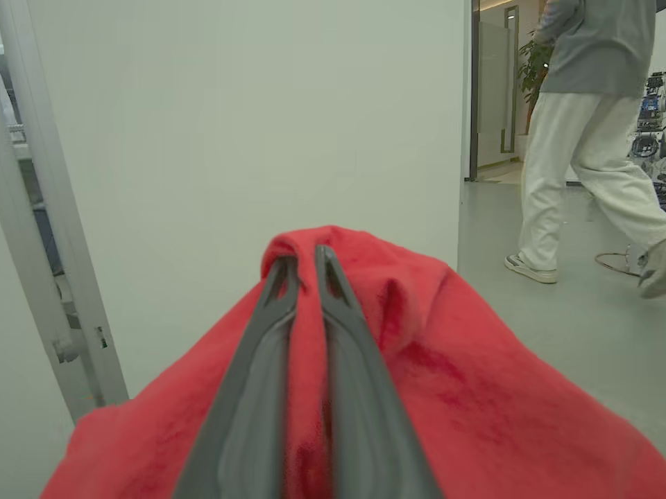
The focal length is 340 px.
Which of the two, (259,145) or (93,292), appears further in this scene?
(259,145)

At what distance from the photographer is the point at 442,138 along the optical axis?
36.55 inches

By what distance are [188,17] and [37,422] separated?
619mm

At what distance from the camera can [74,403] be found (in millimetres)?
444

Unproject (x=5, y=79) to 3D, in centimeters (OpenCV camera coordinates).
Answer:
(-38.3, -20.1, 33.3)

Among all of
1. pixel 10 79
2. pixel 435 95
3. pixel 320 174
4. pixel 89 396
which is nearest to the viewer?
pixel 10 79

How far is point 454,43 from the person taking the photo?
82.3 centimetres

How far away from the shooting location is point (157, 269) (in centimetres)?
49.1

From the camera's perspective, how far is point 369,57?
70.5 cm

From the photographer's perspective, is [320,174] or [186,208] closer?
[186,208]

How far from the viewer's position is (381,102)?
2.470 ft

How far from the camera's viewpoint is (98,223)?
42.7 cm

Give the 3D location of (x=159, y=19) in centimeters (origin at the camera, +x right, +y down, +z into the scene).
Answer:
(-24.4, -32.7, 43.3)

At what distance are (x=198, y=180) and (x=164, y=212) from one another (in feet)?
0.24

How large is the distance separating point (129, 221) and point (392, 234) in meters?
0.59

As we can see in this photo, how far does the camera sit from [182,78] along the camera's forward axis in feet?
1.54

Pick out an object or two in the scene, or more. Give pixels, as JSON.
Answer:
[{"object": "person", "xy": [584, 138]}, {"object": "smooth grey floor", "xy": [578, 346]}]

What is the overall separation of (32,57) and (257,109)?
12.34 inches
